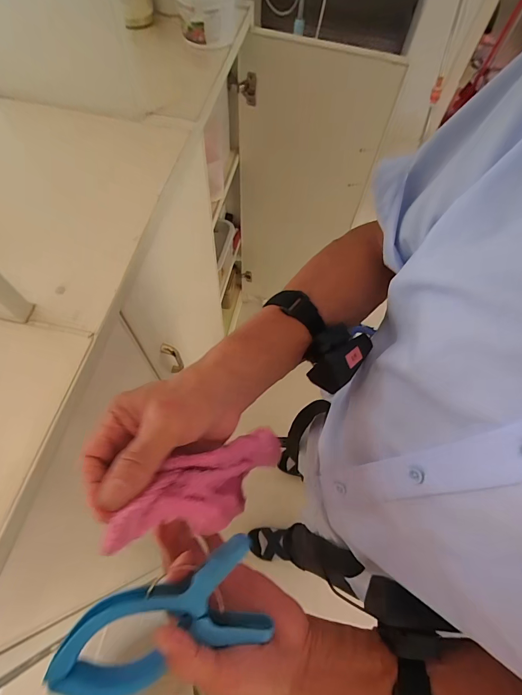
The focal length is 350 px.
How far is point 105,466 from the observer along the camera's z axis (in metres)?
0.226

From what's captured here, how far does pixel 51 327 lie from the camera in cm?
37.8

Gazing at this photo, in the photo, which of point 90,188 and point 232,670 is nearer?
point 232,670

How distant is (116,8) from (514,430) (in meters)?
0.867

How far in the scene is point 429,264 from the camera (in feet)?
0.816

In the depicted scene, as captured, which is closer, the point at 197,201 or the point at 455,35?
the point at 197,201

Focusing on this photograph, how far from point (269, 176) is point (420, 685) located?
1.119m

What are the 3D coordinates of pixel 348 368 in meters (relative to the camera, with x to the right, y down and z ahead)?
(0.073, 0.020, 0.297)

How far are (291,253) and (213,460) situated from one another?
4.059ft

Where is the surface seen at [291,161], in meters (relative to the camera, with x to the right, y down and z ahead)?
(0.083, -0.522, 1.027)

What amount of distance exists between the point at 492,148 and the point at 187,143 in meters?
0.479

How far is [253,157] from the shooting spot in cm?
100.8

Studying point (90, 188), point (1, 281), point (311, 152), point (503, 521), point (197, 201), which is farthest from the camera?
point (311, 152)

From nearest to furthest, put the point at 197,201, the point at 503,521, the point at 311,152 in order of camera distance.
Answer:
1. the point at 503,521
2. the point at 197,201
3. the point at 311,152

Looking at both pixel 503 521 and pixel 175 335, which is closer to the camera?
pixel 503 521

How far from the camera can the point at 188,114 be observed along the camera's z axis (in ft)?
2.701

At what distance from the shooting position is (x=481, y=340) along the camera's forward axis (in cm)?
19.8

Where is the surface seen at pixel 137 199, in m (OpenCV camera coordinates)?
(-0.227, -0.265, 0.653)

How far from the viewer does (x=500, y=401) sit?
0.621 feet

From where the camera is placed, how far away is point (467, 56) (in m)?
1.849

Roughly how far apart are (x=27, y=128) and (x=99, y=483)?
1.982 feet

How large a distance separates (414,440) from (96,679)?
27.6 centimetres

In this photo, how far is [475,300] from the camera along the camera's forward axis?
203 millimetres
